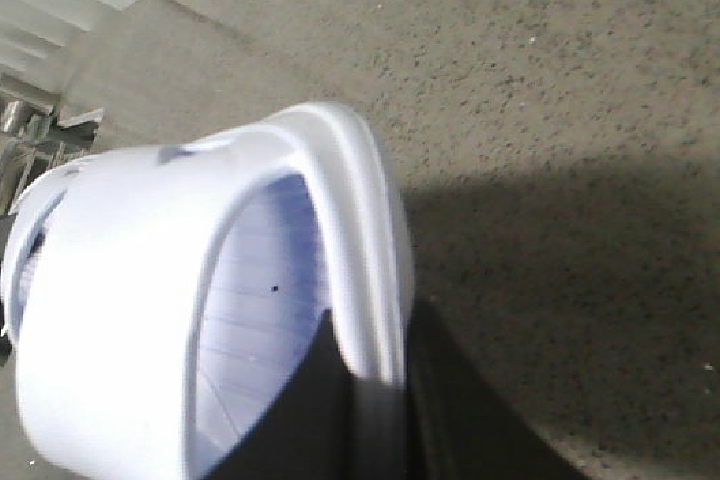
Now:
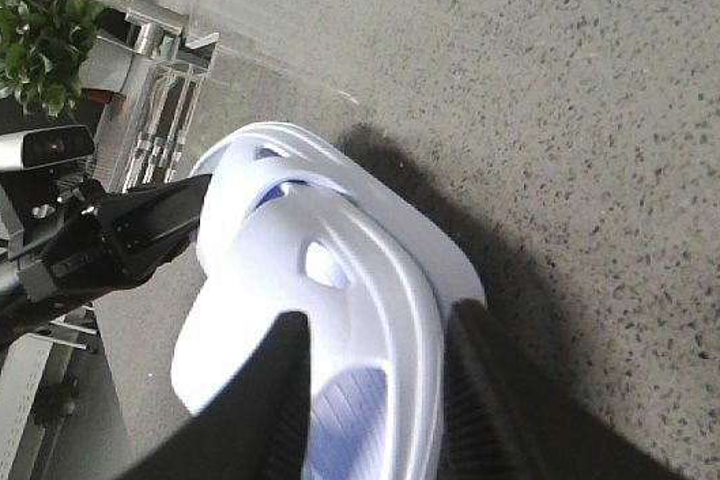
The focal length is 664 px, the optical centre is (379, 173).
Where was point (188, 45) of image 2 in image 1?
[61, 123]
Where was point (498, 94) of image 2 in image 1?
[439, 140]
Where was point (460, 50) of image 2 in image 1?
[396, 108]
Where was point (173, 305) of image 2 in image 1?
hidden
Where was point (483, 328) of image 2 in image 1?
on the gripper
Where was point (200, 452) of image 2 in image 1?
on the gripper
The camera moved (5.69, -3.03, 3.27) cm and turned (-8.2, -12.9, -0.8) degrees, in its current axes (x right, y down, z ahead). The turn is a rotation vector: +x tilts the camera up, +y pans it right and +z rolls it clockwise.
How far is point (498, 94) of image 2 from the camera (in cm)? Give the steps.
Match in image 1: (439, 140)
Lens distortion: small
Corrected for the turn = (439, 140) rotated by (8.2, 12.9, 0.8) degrees = (600, 41)
Parallax in x = 600 - 498 = 102 px
Pixels from centre = 600 - 379 = 221 px
Depth = (focal length * move right - pixels from centre * move ahead) / parallax = (664 * 5.69 - 221 * 3.27) / 102 = (3778.16 - 722.67) / 102 = 3055.49 / 102 = 30.0 cm
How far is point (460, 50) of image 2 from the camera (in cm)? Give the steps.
Match in image 1: (396, 108)
Lens distortion: small
Corrected for the turn = (396, 108) rotated by (8.2, 12.9, 0.8) degrees = (553, 7)
Parallax in x = 553 - 460 = 93 px
Pixels from centre = 553 - 379 = 174 px
Depth = (focal length * move right - pixels from centre * move ahead) / parallax = (664 * 5.69 - 174 * 3.27) / 93 = (3778.16 - 568.98) / 93 = 3209.18 / 93 = 34.5 cm
